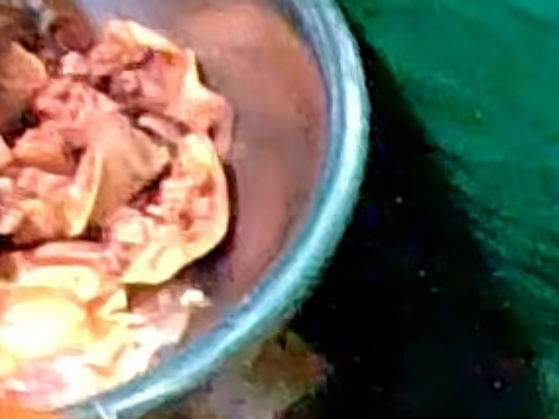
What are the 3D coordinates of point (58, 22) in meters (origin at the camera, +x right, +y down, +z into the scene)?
(-0.209, -0.177, 1.207)

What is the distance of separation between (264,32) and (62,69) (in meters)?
0.186

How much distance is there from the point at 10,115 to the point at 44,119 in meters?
0.031

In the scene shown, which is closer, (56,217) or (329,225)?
(329,225)

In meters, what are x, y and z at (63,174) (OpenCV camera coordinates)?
(-0.170, -0.028, 1.008)

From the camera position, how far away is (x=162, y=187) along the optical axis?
1.011 m

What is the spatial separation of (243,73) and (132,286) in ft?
0.855

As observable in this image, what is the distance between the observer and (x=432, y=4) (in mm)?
1046

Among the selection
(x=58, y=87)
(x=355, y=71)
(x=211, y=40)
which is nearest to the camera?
(x=355, y=71)

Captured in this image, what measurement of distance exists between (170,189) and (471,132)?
252mm

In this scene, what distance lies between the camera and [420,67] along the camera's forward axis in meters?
1.074

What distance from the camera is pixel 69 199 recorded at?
967 millimetres

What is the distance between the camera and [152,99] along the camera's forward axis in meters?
1.086

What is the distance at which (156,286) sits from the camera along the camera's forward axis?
1.030 metres

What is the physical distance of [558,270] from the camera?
3.543 feet

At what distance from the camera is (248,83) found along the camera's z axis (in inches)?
46.49

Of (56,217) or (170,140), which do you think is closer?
(56,217)

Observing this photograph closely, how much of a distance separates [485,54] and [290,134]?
0.225 meters

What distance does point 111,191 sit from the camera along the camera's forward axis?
101.5cm

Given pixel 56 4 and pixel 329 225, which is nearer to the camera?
pixel 329 225

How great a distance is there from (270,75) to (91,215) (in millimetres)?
254

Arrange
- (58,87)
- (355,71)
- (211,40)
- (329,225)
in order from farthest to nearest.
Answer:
1. (211,40)
2. (58,87)
3. (355,71)
4. (329,225)

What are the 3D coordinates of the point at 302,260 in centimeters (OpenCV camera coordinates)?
(1.4, 3.2, 81.7)
